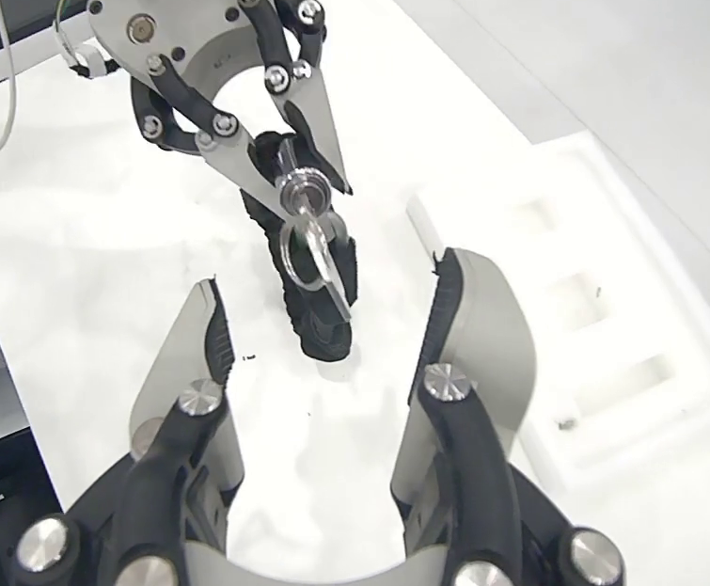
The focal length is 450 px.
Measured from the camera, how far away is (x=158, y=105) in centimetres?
17.9

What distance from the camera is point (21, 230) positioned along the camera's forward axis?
0.46m

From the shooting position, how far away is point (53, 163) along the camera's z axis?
0.49 meters

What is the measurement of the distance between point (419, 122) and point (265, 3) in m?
0.38

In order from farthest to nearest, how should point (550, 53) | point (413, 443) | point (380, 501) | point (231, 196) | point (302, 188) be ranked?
point (550, 53)
point (231, 196)
point (380, 501)
point (302, 188)
point (413, 443)

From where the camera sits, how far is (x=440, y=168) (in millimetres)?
507

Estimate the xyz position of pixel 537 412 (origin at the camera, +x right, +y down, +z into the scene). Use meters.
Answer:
(0.154, 0.103, 0.389)

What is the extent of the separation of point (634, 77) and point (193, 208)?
4.634ft

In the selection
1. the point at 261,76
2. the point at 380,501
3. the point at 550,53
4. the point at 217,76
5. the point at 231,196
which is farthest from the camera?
the point at 550,53

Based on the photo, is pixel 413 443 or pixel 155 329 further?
pixel 155 329

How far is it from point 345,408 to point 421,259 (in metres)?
0.17

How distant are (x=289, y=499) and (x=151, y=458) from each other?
357mm

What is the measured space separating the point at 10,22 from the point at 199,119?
97.1cm

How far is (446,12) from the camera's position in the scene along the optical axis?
136.5cm

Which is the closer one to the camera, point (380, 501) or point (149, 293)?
point (380, 501)

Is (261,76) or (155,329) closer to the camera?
(155,329)

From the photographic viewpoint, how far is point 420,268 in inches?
18.44

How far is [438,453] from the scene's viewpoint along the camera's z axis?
3.20 inches

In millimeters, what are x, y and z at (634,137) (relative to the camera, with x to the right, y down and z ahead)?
(771, -428, 1243)

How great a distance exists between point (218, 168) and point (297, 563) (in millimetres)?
344

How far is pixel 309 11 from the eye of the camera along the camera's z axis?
17.7 centimetres

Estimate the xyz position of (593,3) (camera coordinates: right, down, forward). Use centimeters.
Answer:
(76.0, -92.1, 139.8)

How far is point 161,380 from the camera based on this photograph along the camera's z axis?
0.305 feet
